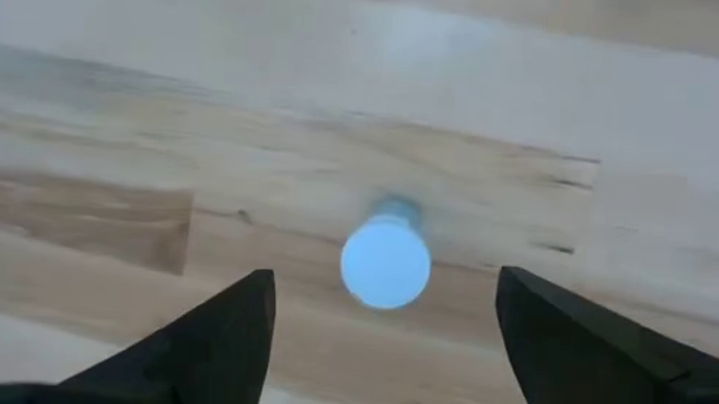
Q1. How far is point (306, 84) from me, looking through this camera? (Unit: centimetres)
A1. Roughly 19.2 centimetres from the viewpoint.

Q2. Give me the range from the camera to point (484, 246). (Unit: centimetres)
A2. 19.2 centimetres.

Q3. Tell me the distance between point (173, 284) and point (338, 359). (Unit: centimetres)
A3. That's roughly 8.3 centimetres.

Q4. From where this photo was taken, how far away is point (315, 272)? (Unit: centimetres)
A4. Around 20.4 centimetres.

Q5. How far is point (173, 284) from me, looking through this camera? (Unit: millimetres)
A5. Around 215 millimetres.

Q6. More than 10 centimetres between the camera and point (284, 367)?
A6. Yes.

